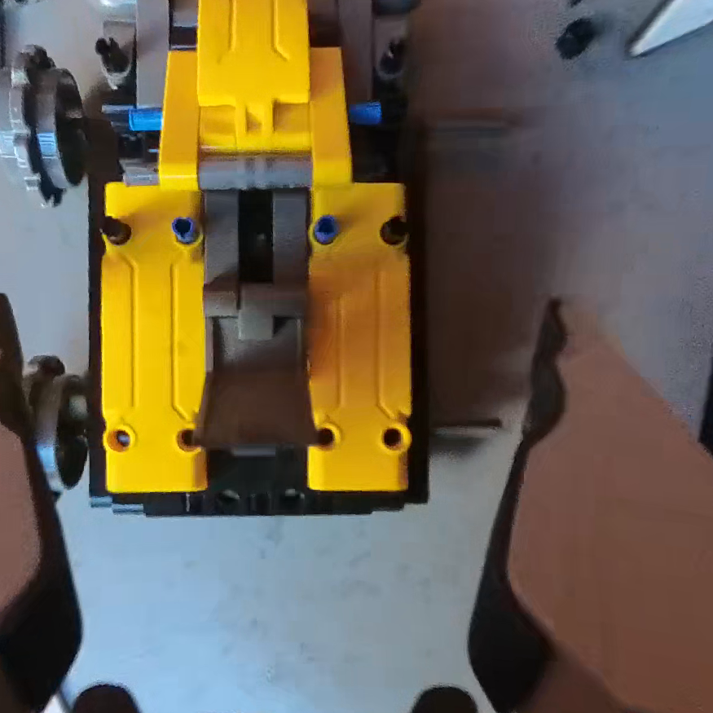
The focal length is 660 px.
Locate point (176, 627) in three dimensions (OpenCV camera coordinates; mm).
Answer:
(-54, 78, 185)

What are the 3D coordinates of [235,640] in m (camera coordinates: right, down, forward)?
(-0.037, 0.081, 0.186)

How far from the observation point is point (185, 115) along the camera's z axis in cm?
13.7

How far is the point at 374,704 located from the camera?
7.38 inches

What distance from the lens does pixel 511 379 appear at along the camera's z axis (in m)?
0.19

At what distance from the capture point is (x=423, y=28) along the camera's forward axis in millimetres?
190

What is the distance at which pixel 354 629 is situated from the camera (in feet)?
0.61

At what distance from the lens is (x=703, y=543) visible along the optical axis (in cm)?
8.2

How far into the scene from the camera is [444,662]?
0.618 ft

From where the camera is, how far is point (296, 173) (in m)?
0.14

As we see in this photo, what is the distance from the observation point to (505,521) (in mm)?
84
